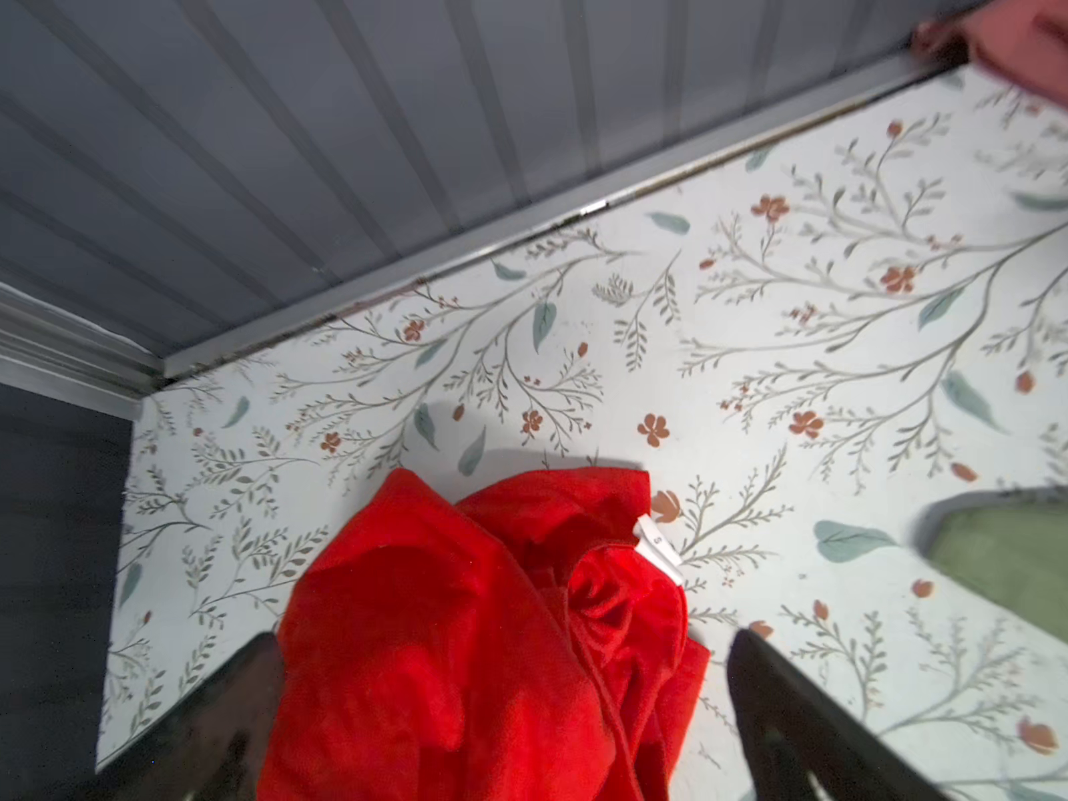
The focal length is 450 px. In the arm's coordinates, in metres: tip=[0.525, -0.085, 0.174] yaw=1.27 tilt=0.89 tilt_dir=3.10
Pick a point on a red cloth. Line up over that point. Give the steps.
Red cloth: pixel (496, 665)
Spot straight below the gripper: (563, 633)
Gap right in the picture ≈ -0.024 m
Gap up in the picture ≈ -0.010 m
Picture right, in the arm's axes = (cos(yaw), sin(yaw)) = (cos(1.27), sin(1.27)) = (0.296, 0.955)
Picture up, in the arm's axes = (-sin(yaw), cos(yaw)) = (-0.955, 0.296)
Move = gap right × picture right + gap up × picture up = -0.024 × (0.296, 0.955) + (-0.010) × (-0.955, 0.296) = (0.002, -0.026) m
New position = tip + move = (0.525, -0.085) + (0.002, -0.026) = (0.527, -0.111) m
Distance to move = √(0.002² + (-0.026)²) = 0.026 m
Lined up before the move (within 0.02 m)? 0.026 ≥ 0.02, so no
